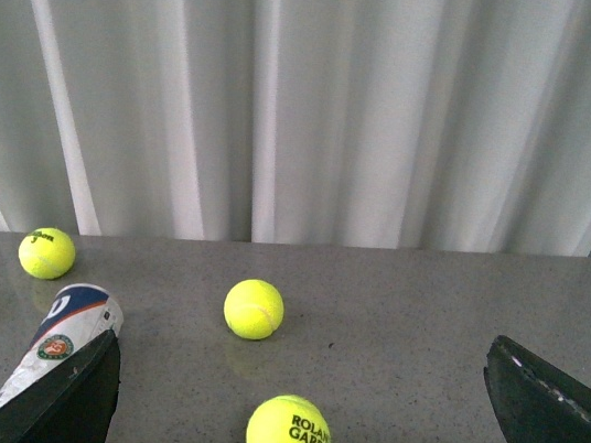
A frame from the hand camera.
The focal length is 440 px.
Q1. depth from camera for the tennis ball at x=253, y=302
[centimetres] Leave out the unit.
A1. 48.0

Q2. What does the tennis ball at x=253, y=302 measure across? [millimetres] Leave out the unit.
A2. 67

